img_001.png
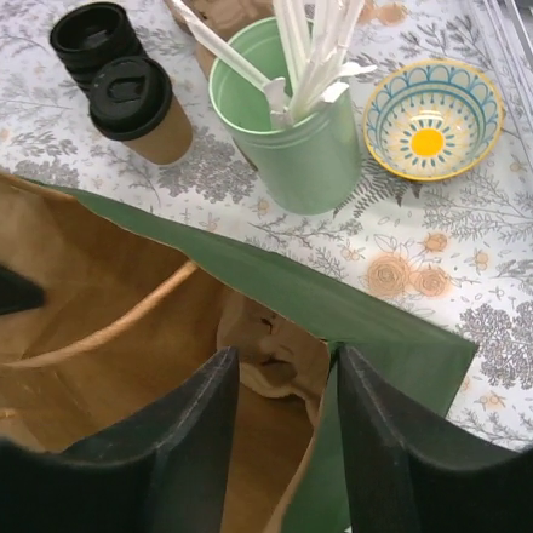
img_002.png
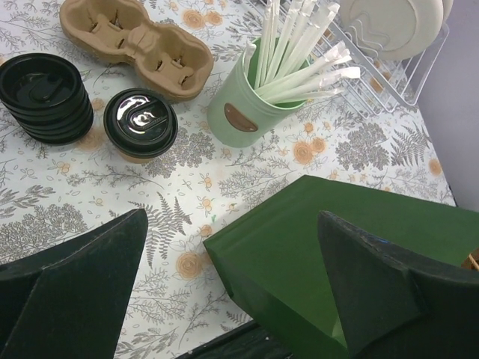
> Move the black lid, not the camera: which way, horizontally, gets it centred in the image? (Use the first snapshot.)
right
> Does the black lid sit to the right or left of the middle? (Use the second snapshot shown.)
left
